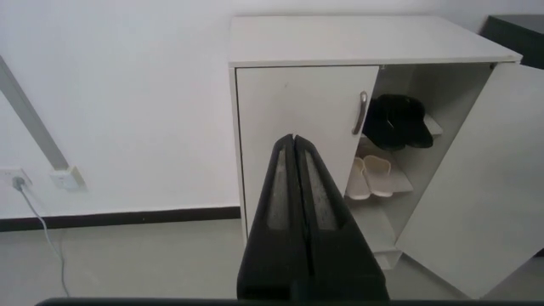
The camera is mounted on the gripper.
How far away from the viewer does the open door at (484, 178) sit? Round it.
It's about 69 cm away.

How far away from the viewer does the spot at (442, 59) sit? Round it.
It's about 52 cm away.

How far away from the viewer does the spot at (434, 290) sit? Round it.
It's about 107 cm away.

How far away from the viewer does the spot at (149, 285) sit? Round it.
It's about 103 cm away.

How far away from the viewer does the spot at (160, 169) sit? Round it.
It's about 103 cm away.

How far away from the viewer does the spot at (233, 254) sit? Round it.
It's about 112 cm away.

